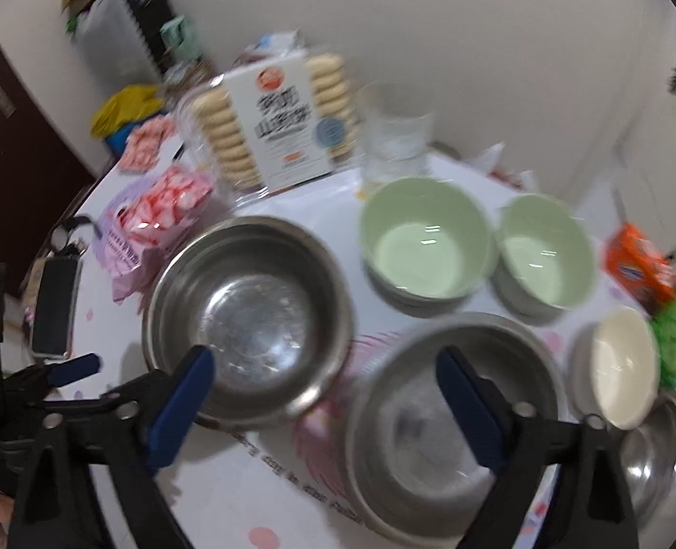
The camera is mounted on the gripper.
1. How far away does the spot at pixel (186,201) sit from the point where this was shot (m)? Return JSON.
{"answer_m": 0.250}
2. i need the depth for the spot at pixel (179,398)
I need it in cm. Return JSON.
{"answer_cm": 7.8}
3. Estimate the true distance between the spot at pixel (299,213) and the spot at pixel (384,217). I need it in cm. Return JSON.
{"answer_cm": 9.9}
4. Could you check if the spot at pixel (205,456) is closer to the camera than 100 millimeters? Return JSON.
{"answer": false}
